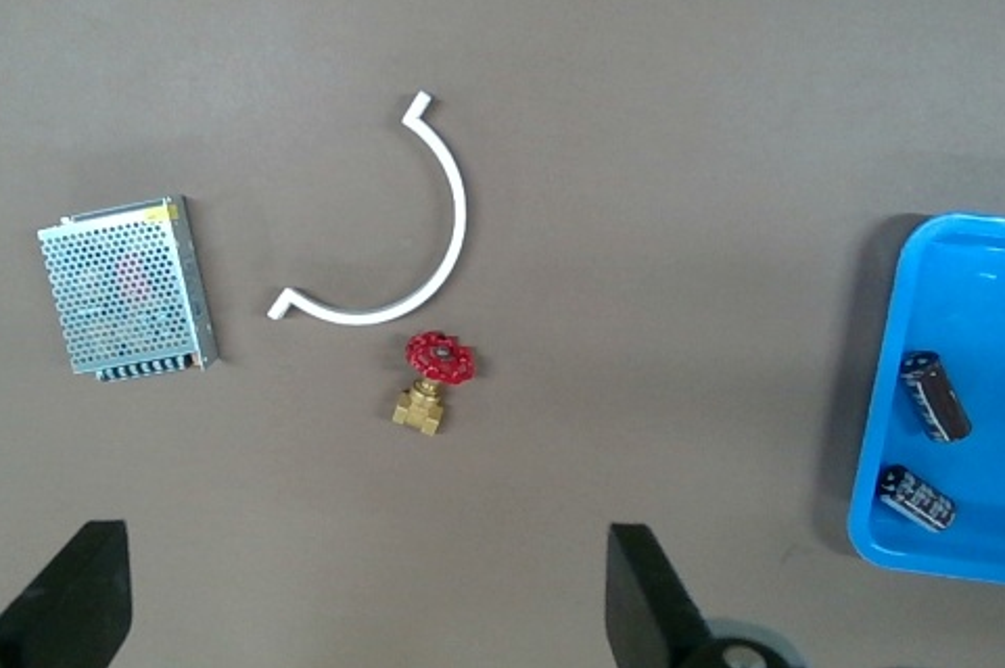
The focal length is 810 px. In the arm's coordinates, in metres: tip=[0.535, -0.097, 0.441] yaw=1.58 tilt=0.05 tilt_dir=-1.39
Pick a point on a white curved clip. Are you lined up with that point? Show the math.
White curved clip: at (293, 299)
Spot straight below the gripper: (435, 289)
Error right in the image ≈ -0.104 m
Error up in the image ≈ -0.005 m
Image right, in the arm's axes = (cos(yaw), sin(yaw)) = (cos(1.58), sin(1.58)) = (-0.009, 1.000)
Image up, in the arm's axes = (-sin(yaw), cos(yaw)) = (-1.000, -0.009)
Move = error right · image right + error up · image up = -0.104 · (-0.009, 1.000) + (-0.005) · (-1.000, -0.009) = (0.006, -0.104) m
Target = tip + move = (0.535, -0.097) + (0.006, -0.104) = (0.541, -0.201) m
Distance to move = √(0.006² + (-0.104)²) = 0.104 m
Lined up (within 0.02 m)? 0.104 ≥ 0.02, so no
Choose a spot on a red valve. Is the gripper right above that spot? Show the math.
Red valve: at (437, 355)
Spot straight below the gripper: (435, 289)
Error right in the image ≈ 0.002 m
Error up in the image ≈ -0.046 m
Image right, in the arm's axes = (cos(yaw), sin(yaw)) = (cos(1.58), sin(1.58)) = (-0.009, 1.000)
Image up, in the arm's axes = (-sin(yaw), cos(yaw)) = (-1.000, -0.009)
Move = error right · image right + error up · image up = 0.002 · (-0.009, 1.000) + (-0.046) · (-1.000, -0.009) = (0.046, 0.002) m
Target = tip + move = (0.535, -0.097) + (0.046, 0.002) = (0.581, -0.095) m
Distance to move = √(0.046² + 0.002²) = 0.046 m
Lined up (within 0.02 m)? 0.046 ≥ 0.02, so no
